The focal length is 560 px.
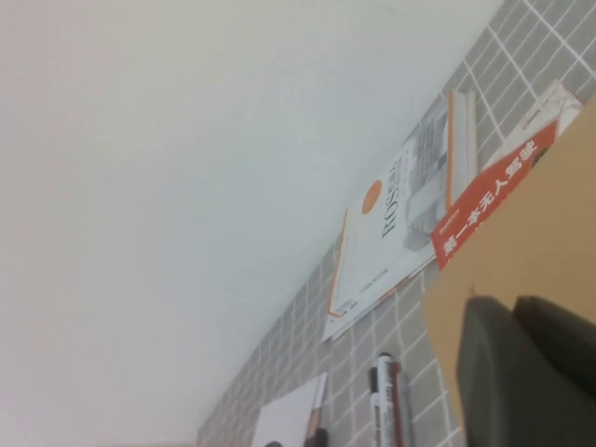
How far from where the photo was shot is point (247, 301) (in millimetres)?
960

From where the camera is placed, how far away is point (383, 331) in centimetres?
59.3

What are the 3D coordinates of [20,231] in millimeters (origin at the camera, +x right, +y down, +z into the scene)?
(-413, 2, 871)

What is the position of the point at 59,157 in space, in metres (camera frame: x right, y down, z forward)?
(-0.324, -0.101, 0.796)

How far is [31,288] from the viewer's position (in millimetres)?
940

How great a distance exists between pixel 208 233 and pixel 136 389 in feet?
1.40

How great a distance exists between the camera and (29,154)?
31.22 inches

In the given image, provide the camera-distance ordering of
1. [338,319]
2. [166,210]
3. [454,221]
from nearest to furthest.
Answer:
[454,221] → [338,319] → [166,210]

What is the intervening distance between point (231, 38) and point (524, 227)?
462 mm

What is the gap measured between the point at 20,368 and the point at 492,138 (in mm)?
937

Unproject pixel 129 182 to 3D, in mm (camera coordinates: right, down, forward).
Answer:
(-232, -68, 818)

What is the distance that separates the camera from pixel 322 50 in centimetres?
70.1

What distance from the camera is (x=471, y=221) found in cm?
45.7

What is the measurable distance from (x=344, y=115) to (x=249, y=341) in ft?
1.55

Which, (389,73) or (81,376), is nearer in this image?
(389,73)

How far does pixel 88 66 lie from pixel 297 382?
0.50 m

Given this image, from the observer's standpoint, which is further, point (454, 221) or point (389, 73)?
point (389, 73)

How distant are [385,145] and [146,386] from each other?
676 millimetres

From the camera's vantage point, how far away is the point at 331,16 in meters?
0.68

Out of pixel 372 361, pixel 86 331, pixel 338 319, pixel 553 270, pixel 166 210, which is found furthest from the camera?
pixel 86 331

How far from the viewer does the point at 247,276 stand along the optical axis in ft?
3.03

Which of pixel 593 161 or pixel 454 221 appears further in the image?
pixel 454 221

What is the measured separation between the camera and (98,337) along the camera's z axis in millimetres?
1014
